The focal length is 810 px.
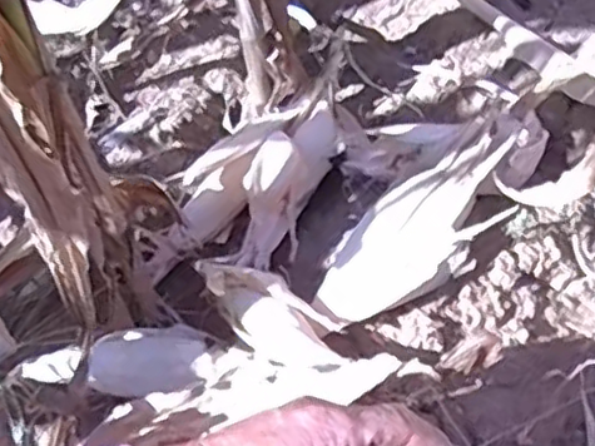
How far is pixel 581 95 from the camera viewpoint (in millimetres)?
964

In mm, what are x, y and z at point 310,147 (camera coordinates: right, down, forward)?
(16, -95, 1013)

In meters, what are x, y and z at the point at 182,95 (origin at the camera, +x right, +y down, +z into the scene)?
(-0.155, -0.171, 1.088)

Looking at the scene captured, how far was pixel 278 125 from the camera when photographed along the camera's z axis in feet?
3.352

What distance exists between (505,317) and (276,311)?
25.6cm

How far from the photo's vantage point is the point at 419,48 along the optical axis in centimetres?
114.0

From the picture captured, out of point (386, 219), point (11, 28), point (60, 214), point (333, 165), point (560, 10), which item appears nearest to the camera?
point (11, 28)

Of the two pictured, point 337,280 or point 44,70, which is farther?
point 337,280

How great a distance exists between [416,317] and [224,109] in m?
0.418

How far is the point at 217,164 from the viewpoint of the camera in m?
0.975

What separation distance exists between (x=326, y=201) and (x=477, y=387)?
0.291 m

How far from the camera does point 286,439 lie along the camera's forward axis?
34.6 centimetres

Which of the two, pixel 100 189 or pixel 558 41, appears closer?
pixel 100 189

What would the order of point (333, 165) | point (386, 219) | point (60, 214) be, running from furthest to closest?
1. point (333, 165)
2. point (386, 219)
3. point (60, 214)

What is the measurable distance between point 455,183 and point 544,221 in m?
0.128

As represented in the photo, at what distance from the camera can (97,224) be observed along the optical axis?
2.529ft

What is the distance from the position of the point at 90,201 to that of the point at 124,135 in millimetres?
312

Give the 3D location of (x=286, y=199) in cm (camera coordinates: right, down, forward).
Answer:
(-1.3, -2.8, 96.6)

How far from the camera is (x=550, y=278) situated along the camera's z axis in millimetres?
910

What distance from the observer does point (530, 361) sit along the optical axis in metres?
0.866

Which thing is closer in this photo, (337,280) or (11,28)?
(11,28)

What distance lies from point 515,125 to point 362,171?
0.613ft

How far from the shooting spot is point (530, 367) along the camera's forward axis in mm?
863
